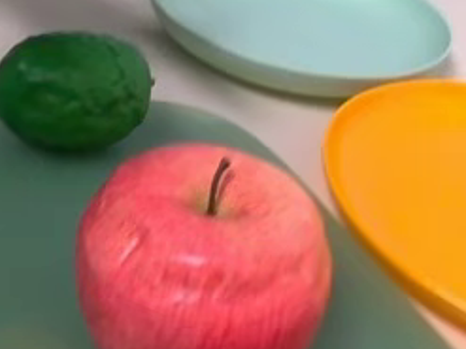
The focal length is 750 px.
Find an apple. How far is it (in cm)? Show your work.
Pixel: (206, 265)
Edge pixels: (78, 273), (331, 273)
Apparent span = 331 - 78 = 253 px
Real span ≈ 7.2 cm
Depth = focal length · real span / apparent span = 750 · 7.2 / 253 = 21.3 cm
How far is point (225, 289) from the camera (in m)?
0.20
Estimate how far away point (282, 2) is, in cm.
51.5
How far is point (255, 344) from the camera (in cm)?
20.0
